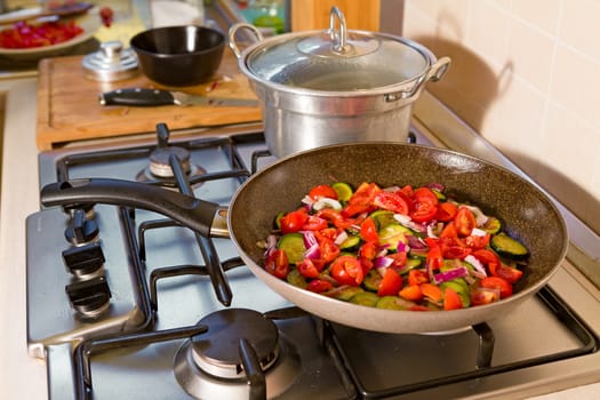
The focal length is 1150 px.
The maximum extent of the pot lid @ (335,57) is roughly 0.22 m.
From the look of it, the kitchen knife is 1.46 m from the camera.
A ruler laid along the kitchen knife would read about 0.20 m.
